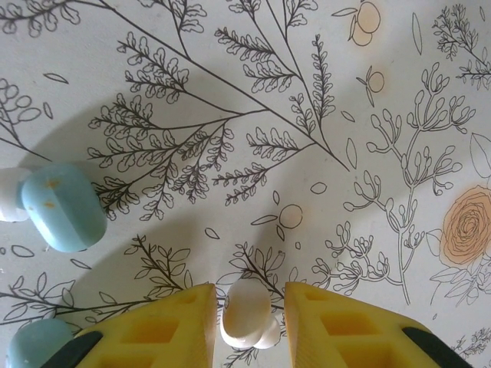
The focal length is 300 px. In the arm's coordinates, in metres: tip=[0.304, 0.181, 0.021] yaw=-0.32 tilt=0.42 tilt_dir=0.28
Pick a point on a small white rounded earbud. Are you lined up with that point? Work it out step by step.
Small white rounded earbud: at (246, 313)
Where the gripper would land: (249, 295)
Offset right in the picture ≈ -0.002 m
Offset up in the picture ≈ -0.005 m
Picture right, in the arm's axes = (cos(yaw), sin(yaw)) = (cos(-0.32), sin(-0.32)) = (0.949, -0.315)
Picture up, in the arm's axes = (-sin(yaw), cos(yaw)) = (0.315, 0.949)
Move = offset right × picture right + offset up × picture up = -0.002 × (0.949, -0.315) + (-0.005) × (0.315, 0.949) = (-0.003, -0.004) m
New position = tip + move = (0.304, 0.181) + (-0.003, -0.004) = (0.301, 0.177) m
Distance to move = √((-0.003)² + (-0.004)²) = 0.005 m
Lined up (within 0.02 m)? 0.005 < 0.02, so yes
